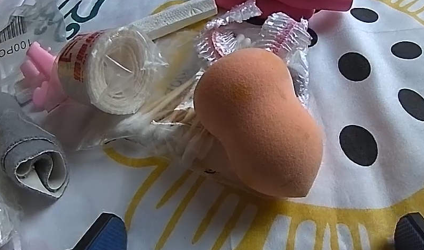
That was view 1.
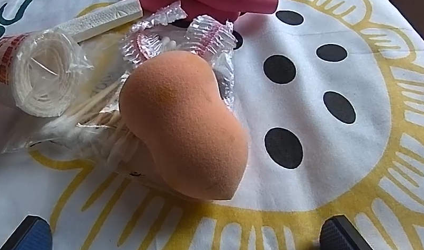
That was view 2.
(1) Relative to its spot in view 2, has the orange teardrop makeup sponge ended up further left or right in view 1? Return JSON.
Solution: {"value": "right"}
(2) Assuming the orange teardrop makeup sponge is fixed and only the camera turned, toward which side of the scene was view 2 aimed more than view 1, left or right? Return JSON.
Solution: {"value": "right"}
